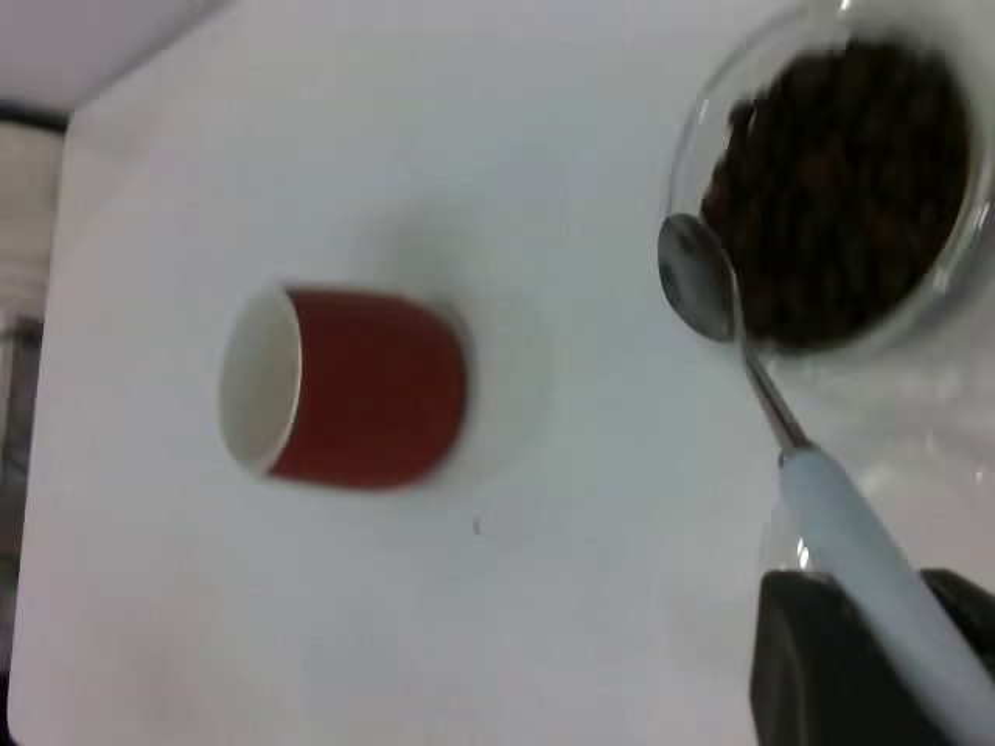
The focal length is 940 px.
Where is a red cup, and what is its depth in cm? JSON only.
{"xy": [344, 384], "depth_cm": 38.8}
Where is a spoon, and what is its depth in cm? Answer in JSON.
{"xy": [851, 544], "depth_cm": 11.7}
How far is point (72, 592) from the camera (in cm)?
80.8
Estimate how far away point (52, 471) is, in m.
0.877
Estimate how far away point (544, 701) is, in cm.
38.7
